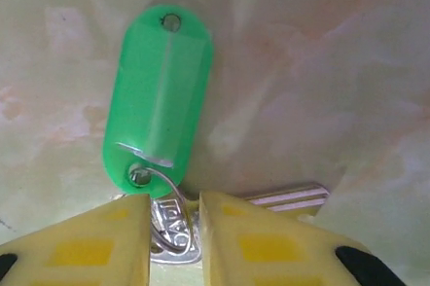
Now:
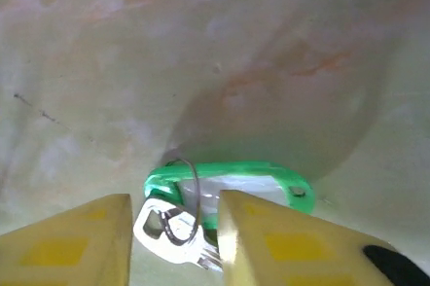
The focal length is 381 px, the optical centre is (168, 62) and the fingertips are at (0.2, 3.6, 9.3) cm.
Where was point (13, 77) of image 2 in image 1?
out of view
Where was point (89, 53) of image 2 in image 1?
[50, 172]
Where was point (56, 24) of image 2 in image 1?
[19, 138]
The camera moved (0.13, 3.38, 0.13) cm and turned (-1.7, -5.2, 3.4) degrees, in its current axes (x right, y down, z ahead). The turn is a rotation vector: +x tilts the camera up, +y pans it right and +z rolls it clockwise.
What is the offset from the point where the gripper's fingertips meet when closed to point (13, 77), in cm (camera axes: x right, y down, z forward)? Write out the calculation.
Same point in image 1: out of view, so can't triangulate
Depth by eye ≈ 13.1 cm
Right of the camera = (x − centre x) × depth / focal length = (13 − 168) × 13.1 / 381 = -5.3 cm
Down from the camera = (y − centre y) × depth / focal length = (77 − 62) × 13.1 / 381 = 0.5 cm
Offset = (right, down, depth) − fingertips = (-5.3, 0.5, 13.1) − (0.2, 3.6, 9.3) = (-5.5, -3.1, 3.8) cm
Is that point where the fingertips would close? no
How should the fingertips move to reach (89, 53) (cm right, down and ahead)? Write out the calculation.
Same point in image 1: (50, 172)
Lens distortion: small
Corrected for the turn = (50, 172) rotated by (1.7, 5.2, -3.4) degrees = (94, 163)
Shift in y = 163 − 53 = 110 px
Pixels from centre = 163 − 62 = 101 px
Depth = (focal length × move down − pixels from centre × move ahead) / shift = (381 × 3.38 − 101 × 0.13) / 110 = (1287.78 − 13.13) / 110 = 1274.65 / 110 = 11.6 cm
Right of the camera = (x − centre x) × depth / focal length = (89 − 168) × 11.6 / 381 = -2.4 cm
Down from the camera = (y − centre y) × depth / focal length = (53 − 62) × 11.6 / 381 = -0.3 cm
Offset = (right, down, depth) − fingertips = (-2.4, -0.3, 11.6) − (0.2, 3.6, 9.3) = (-2.6, -3.9, 2.3) cm
Is that point where the fingertips would close? no
